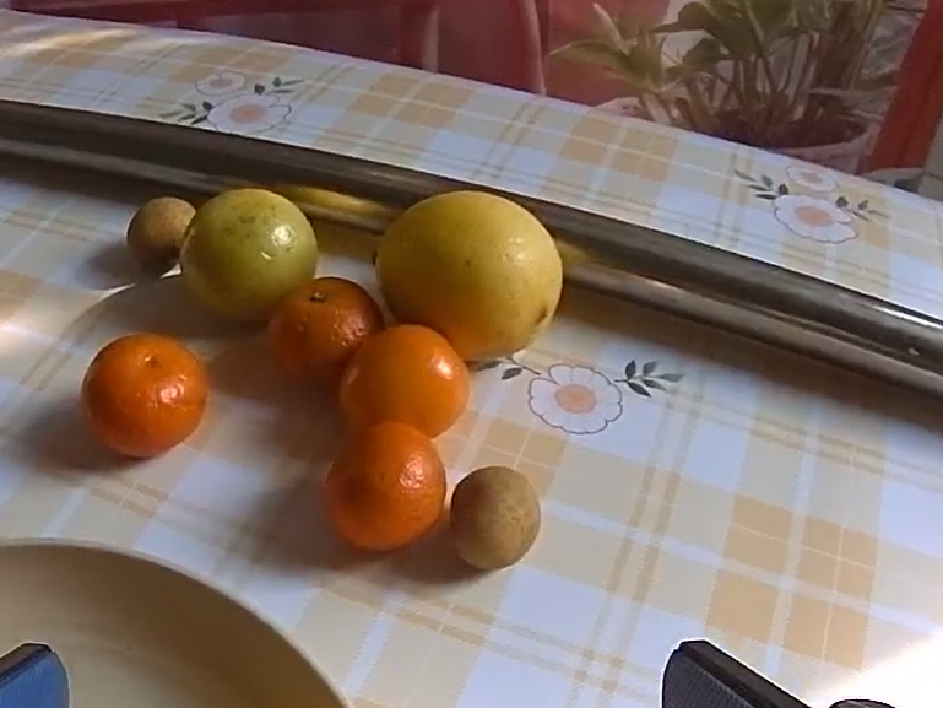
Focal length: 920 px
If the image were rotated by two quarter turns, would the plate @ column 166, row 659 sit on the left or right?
right

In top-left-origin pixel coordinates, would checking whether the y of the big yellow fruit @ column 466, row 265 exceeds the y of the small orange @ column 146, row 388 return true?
no

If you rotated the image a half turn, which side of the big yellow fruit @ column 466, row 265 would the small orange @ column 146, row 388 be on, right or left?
right

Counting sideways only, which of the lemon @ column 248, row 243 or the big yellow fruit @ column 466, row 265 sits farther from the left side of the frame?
the big yellow fruit

